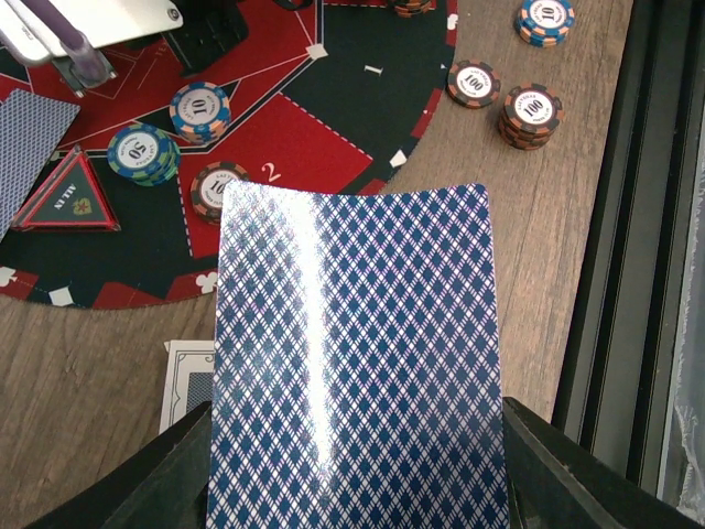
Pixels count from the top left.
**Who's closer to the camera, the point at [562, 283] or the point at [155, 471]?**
The point at [155, 471]

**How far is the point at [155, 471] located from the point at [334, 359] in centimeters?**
About 3.5 cm

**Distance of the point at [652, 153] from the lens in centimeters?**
About 30.6 cm

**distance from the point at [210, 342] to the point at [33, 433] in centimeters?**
About 12.1 cm

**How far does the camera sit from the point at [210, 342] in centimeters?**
About 25.0 cm

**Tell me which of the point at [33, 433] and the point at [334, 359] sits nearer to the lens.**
The point at [334, 359]

